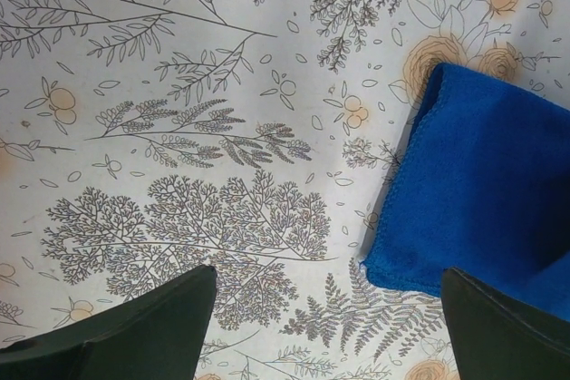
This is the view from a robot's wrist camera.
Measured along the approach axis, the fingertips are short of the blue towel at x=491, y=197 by 9.6 centimeters.
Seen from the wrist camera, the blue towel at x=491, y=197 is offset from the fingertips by 10.6 centimeters right.
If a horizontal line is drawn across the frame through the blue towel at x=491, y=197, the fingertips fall below it.
